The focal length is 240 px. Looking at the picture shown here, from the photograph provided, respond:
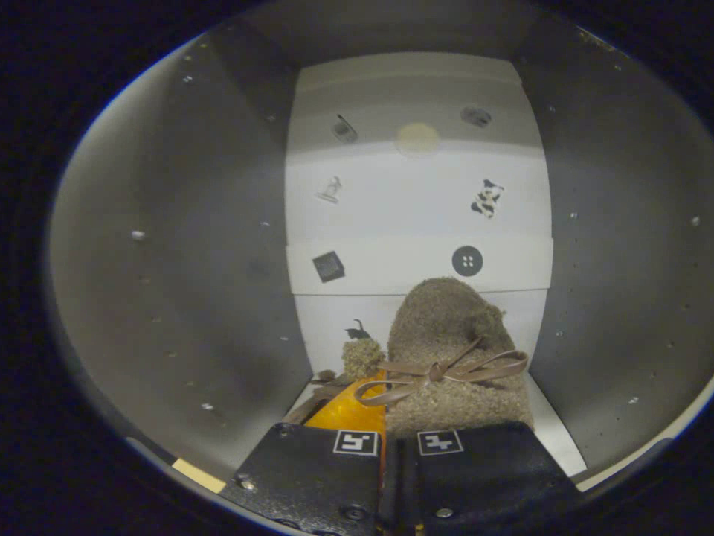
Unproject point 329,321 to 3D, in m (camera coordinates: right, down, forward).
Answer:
(-0.040, 0.083, 0.329)

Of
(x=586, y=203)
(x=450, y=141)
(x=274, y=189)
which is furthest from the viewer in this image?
(x=274, y=189)

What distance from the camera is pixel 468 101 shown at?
22.1 centimetres

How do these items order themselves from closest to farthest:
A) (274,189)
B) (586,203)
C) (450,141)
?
(586,203) < (450,141) < (274,189)

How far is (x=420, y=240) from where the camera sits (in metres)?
0.27

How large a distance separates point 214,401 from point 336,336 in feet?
0.67

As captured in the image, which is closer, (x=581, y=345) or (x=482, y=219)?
(x=581, y=345)

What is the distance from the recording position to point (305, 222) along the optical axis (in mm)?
310

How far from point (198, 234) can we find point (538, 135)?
39.7 cm

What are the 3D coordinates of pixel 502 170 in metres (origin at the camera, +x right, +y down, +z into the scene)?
(0.167, -0.138, 0.231)

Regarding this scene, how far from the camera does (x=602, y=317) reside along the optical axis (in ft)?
0.42

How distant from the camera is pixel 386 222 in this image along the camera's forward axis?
282 millimetres

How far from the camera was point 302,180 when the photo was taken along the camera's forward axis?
30.1 cm

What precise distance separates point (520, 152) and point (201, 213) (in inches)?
13.95

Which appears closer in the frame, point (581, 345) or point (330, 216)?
point (581, 345)

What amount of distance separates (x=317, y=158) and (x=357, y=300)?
0.722ft

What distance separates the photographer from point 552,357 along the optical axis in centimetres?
20.9

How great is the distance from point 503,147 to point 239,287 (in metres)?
0.35

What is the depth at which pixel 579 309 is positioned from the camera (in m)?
0.17

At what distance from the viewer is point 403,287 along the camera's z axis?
29.0 centimetres

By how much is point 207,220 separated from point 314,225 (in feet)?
0.48

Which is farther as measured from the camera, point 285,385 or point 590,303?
point 285,385

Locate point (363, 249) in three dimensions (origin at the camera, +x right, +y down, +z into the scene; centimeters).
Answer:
(0.7, -2.6, 29.5)
